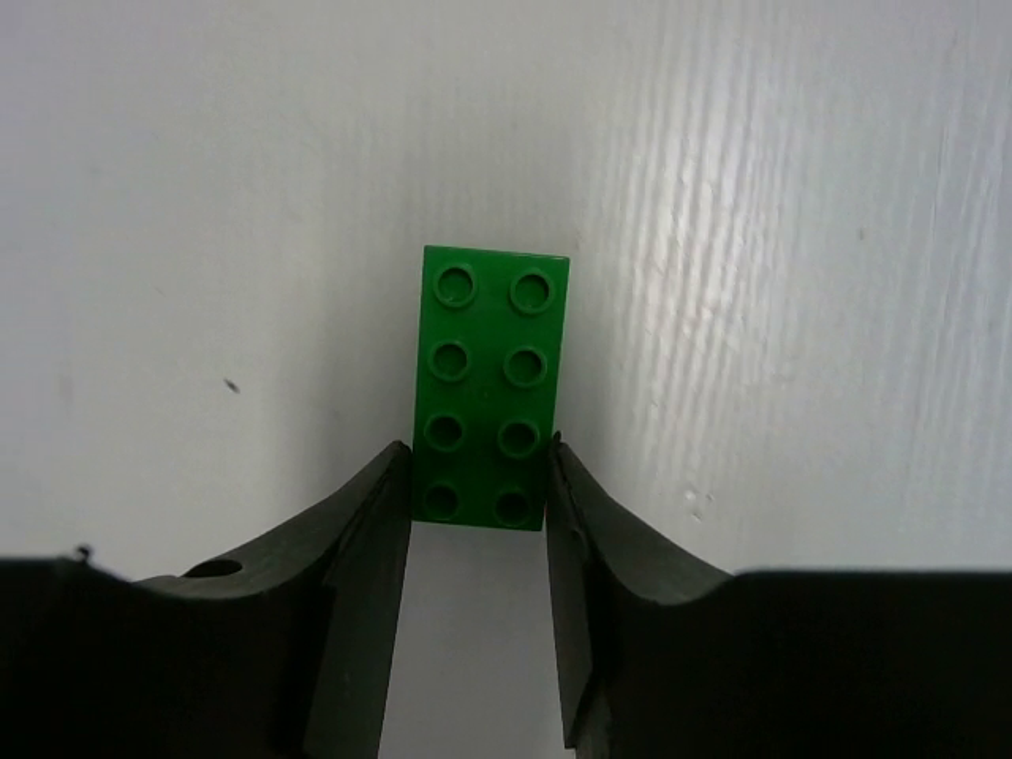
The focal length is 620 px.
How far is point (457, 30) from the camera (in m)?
0.15
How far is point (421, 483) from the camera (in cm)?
14.2
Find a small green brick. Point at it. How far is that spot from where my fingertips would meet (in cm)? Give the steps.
Where the fingertips would meet: at (480, 457), depth ≈ 14.9 cm
Small green brick: at (494, 307), depth ≈ 13.6 cm
Forward = object depth - fingertip depth = 13.6 - 14.9 = -1.3 cm
Right of the fingertips ≈ 0.4 cm
Down from the fingertips ≈ -3.4 cm
Total distance = √(forward² + right² + down²) = √((-1.3)² + 0.4² + (-3.4)²) = 3.7 cm
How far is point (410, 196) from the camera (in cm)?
16.0
